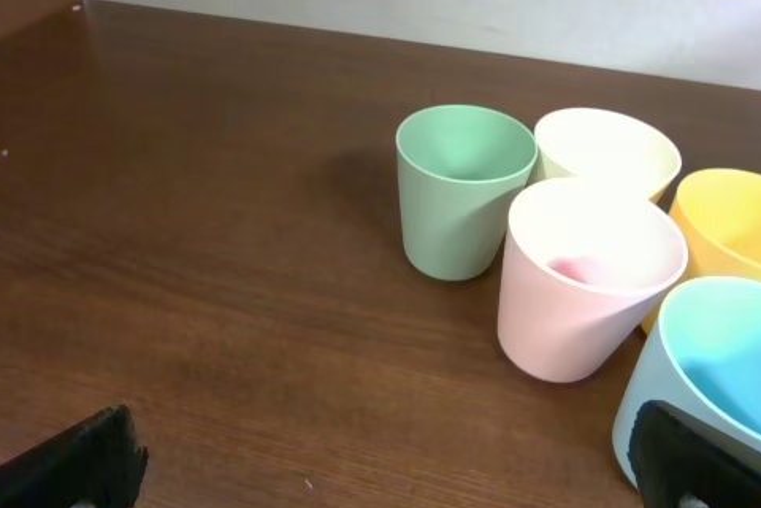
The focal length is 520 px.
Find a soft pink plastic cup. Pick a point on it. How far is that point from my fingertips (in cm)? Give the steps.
Where the fingertips would meet: pixel (387, 431), depth ≈ 9.5 cm
Soft pink plastic cup: pixel (596, 254), depth ≈ 27.0 cm
Ahead = object depth - fingertip depth = 27.0 - 9.5 = 17.5 cm
Right of the fingertips ≈ 10.8 cm
Down from the fingertips ≈ -3.1 cm
Distance = √(ahead² + right² + down²) = √(17.5² + 10.8² + (-3.1)²) = 20.8 cm
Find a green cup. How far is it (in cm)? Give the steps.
Position in the image: (465, 145)
Opposite edges: (466, 105), (466, 278)
Apparent size = 278 - 105 = 173 px
Physical size ≈ 10.2 cm
Depth = focal length · physical size / apparent size = 520 · 10.2 / 173 = 30.7 cm
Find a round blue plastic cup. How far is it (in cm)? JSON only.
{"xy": [755, 361], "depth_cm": 22.0}
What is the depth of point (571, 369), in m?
0.257
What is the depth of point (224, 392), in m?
0.255
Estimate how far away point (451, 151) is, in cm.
31.2
